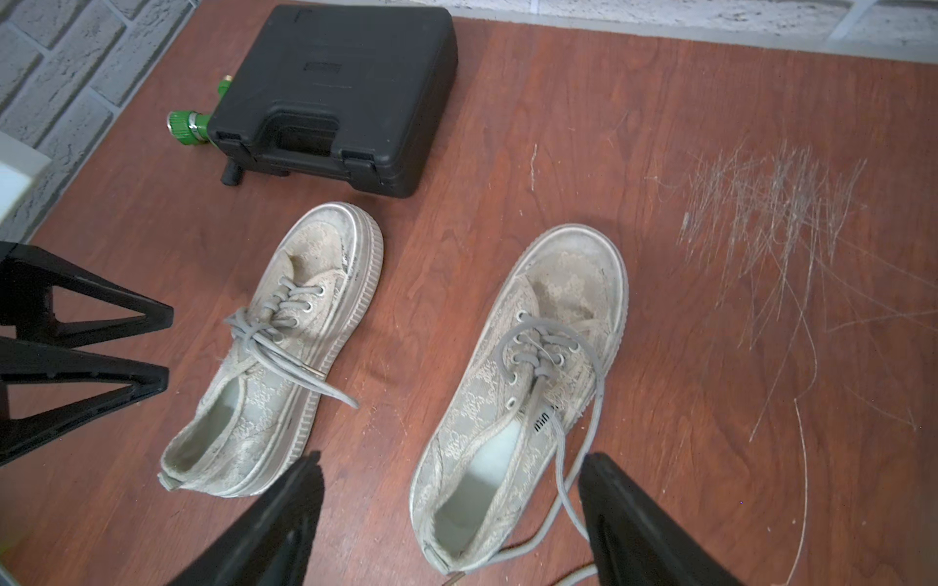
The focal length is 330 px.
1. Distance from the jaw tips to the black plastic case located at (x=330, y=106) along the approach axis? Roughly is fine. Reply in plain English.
The remaining forward travel before the fingers are even with the black plastic case located at (x=330, y=106) is 12 inches.
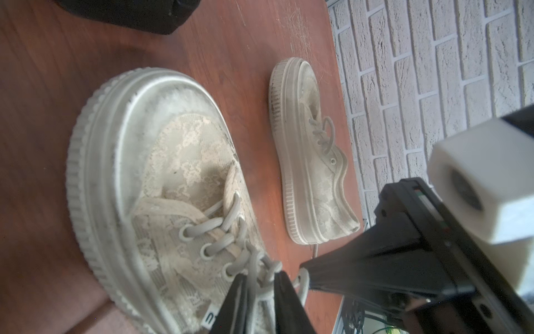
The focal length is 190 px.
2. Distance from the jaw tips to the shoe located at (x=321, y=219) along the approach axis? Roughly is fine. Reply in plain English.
The remaining forward travel before the fingers are even with the shoe located at (x=321, y=219) is 5 inches.
